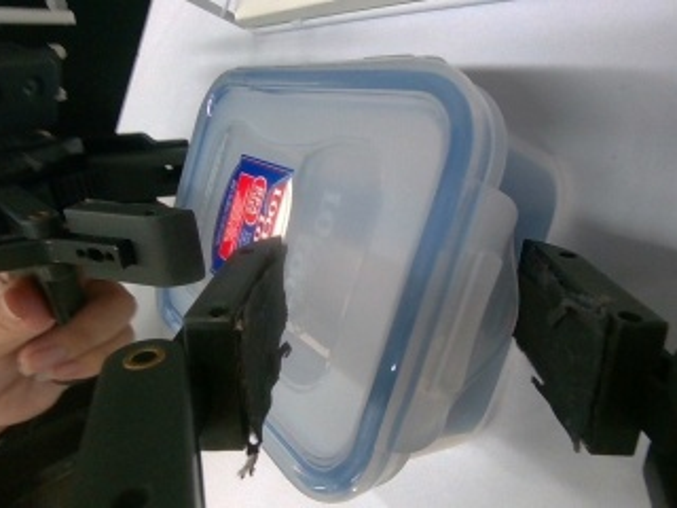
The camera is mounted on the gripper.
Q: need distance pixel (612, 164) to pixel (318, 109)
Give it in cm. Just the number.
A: 7.1
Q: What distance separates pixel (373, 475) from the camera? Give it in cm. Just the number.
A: 8.8
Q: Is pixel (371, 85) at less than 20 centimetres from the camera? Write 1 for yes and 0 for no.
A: 1
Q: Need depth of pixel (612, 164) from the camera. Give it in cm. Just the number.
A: 10.6
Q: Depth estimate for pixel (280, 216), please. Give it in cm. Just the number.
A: 11.7
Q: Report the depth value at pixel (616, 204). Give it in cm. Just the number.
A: 10.4
